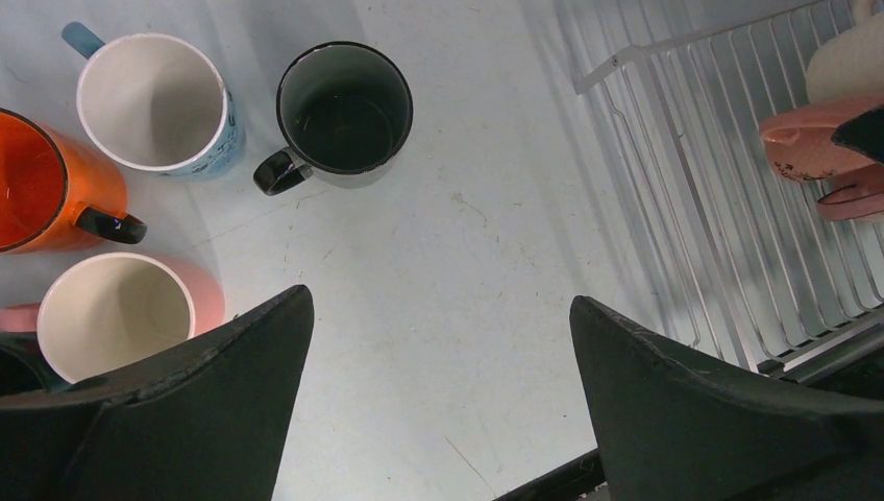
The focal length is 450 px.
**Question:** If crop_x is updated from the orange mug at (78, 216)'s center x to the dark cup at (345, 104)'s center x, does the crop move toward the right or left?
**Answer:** right

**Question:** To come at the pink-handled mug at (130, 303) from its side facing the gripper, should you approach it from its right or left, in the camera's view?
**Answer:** right

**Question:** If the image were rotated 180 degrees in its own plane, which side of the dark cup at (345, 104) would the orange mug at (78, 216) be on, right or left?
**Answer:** right

